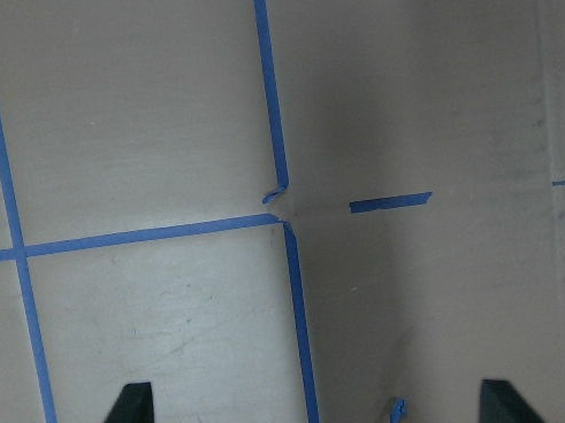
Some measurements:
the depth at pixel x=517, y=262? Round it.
The camera is 49 centimeters from pixel x=517, y=262.
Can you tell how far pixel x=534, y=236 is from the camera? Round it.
Around 49 centimeters.
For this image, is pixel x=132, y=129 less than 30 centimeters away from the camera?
No
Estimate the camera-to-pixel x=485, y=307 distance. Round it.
Looks like 50 centimeters.
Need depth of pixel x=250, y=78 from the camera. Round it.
I'd estimate 46 centimeters.
